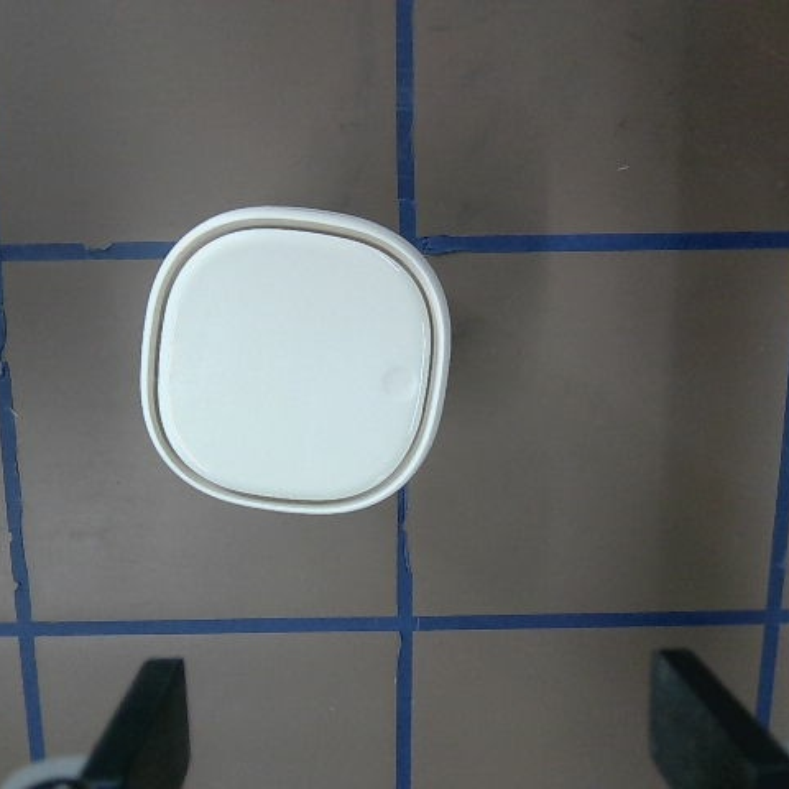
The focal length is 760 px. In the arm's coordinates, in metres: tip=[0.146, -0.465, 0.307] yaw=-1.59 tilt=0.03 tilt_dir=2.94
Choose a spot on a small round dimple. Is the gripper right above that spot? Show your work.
Small round dimple: pixel (398, 382)
Going straight down, the gripper lands at: (388, 483)
Error right in the picture ≈ 0.005 m
Error up in the picture ≈ 0.045 m
Picture right, in the arm's axes = (cos(yaw), sin(yaw)) = (cos(-1.59), sin(-1.59)) = (-0.019, -1.000)
Picture up, in the arm's axes = (-sin(yaw), cos(yaw)) = (1.000, -0.019)
Move = error right × picture right + error up × picture up = 0.005 × (-0.019, -1.000) + 0.045 × (1.000, -0.019) = (0.045, -0.006) m
Goal = tip + move = (0.146, -0.465) + (0.045, -0.006) = (0.191, -0.471) m
Distance to move = √(0.045² + (-0.006)²) = 0.045 m
Lined up (within 0.02 m)? 0.045 ≥ 0.02, so no
